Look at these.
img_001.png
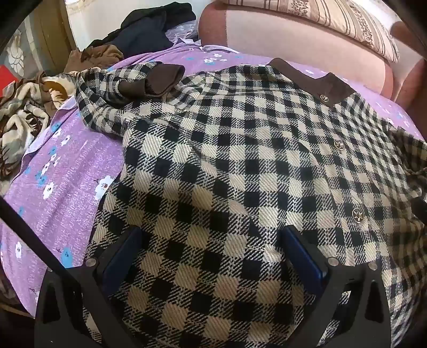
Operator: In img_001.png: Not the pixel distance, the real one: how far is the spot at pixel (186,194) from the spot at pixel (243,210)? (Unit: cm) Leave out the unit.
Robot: 4.3
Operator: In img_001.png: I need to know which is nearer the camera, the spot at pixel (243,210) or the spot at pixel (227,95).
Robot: spot at pixel (243,210)
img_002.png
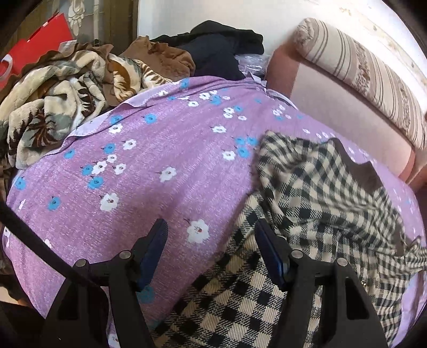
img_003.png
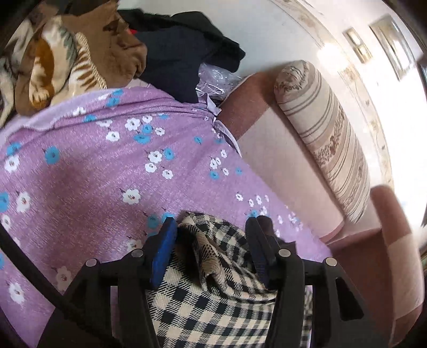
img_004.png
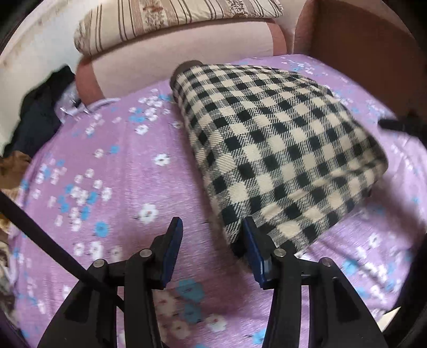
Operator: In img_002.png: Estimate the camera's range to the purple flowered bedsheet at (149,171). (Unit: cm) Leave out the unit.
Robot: 20.8
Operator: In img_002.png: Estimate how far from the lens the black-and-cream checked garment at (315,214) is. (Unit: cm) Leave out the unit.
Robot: 16.1
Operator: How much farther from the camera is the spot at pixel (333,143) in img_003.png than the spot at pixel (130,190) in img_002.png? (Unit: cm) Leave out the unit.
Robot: 25.3
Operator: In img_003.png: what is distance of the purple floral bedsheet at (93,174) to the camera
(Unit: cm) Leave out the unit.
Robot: 17.5
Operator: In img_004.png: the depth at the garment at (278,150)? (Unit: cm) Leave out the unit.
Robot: 14.0
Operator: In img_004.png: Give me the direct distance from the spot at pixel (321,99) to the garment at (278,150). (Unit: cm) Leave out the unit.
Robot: 10.2
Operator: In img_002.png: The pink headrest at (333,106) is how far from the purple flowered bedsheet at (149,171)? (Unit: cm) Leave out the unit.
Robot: 58.7
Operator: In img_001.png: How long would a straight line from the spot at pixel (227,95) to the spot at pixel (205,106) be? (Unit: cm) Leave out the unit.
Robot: 3.8
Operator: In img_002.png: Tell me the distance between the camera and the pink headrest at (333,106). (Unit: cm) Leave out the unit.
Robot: 41.2
